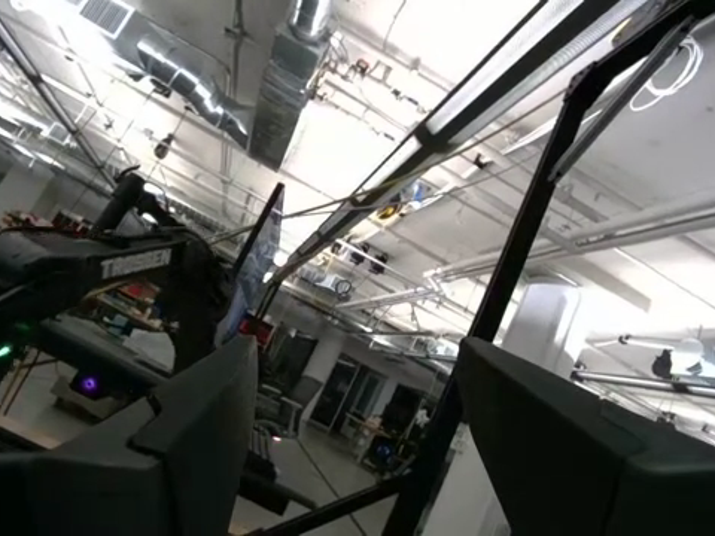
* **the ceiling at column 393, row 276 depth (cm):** 577.5
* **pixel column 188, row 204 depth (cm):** 568.0
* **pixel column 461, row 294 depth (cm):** 548.3
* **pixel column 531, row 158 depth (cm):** 348.2
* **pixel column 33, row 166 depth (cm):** 488.0
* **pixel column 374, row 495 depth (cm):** 79.6
